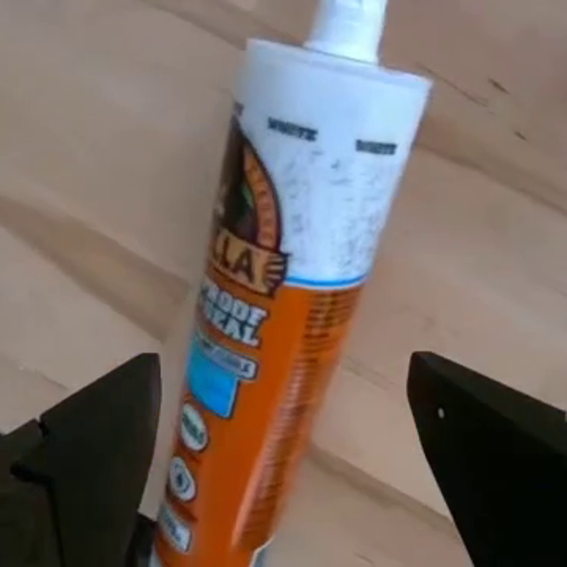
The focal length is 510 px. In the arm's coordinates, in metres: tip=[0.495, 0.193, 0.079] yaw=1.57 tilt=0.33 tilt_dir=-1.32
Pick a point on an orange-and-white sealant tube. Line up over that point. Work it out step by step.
Orange-and-white sealant tube: pixel (328, 111)
Spot straight below the gripper: (324, 300)
Gap right in the image ≈ -0.002 m
Gap up in the image ≈ 0.049 m
Image right, in the arm's axes = (cos(yaw), sin(yaw)) = (cos(1.57), sin(1.57)) = (0.001, 1.000)
Image up, in the arm's axes = (-sin(yaw), cos(yaw)) = (-1.000, 0.001)
Move = gap right · image right + gap up · image up = -0.002 · (0.001, 1.000) + 0.049 · (-1.000, 0.001) = (-0.049, -0.002) m
Target = tip + move = (0.495, 0.193) + (-0.049, -0.002) = (0.446, 0.191) m
Distance to move = √((-0.049)² + (-0.002)²) = 0.049 m
Lined up before moving (within 0.02 m)? 0.049 ≥ 0.02, so no
